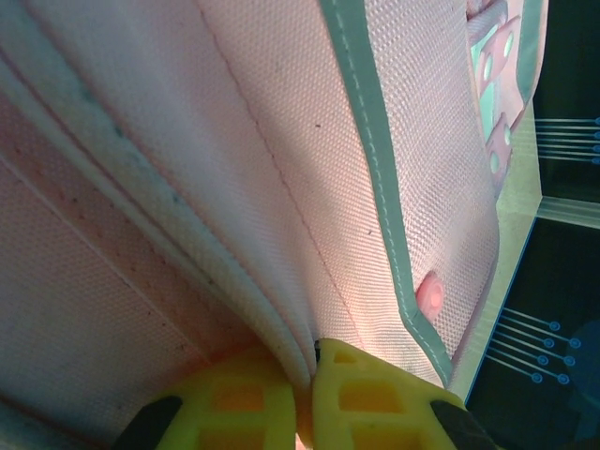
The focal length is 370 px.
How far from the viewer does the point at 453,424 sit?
55 millimetres

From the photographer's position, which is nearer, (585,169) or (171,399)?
(171,399)

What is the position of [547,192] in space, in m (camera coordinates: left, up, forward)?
(-0.548, 0.070, 0.799)

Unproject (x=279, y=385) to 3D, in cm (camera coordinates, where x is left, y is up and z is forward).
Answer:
(0.4, -2.9, 6.6)

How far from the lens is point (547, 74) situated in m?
0.545

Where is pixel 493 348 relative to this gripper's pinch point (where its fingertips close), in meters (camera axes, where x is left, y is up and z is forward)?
(-0.412, -0.230, 0.679)

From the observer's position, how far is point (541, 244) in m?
0.808

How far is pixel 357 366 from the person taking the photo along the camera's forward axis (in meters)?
0.074

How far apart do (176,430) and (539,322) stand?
882mm

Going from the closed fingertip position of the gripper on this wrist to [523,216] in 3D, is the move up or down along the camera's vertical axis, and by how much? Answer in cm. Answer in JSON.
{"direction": "up", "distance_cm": 5.1}

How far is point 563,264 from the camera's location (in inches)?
30.27

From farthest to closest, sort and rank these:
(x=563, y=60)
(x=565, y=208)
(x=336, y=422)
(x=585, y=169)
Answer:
1. (x=565, y=208)
2. (x=585, y=169)
3. (x=563, y=60)
4. (x=336, y=422)

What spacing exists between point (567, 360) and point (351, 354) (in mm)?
832

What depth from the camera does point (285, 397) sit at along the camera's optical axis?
62mm

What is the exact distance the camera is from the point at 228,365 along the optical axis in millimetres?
75

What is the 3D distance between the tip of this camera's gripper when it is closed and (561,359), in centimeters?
82.6

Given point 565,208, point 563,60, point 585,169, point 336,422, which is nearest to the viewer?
point 336,422

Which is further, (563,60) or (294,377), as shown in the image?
(563,60)

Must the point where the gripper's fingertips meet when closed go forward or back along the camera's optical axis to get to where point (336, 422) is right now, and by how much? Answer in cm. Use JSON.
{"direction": "back", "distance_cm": 3.7}

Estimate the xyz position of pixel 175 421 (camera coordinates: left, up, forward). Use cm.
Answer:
(1.9, -3.1, 5.6)

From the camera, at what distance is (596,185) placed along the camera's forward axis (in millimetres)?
709

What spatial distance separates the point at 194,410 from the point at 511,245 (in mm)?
750

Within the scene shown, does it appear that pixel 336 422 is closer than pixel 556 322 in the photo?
Yes

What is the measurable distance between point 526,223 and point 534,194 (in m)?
0.061

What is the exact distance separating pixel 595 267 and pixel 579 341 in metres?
0.156

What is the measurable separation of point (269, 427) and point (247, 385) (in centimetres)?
1.4

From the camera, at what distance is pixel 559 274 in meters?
0.766
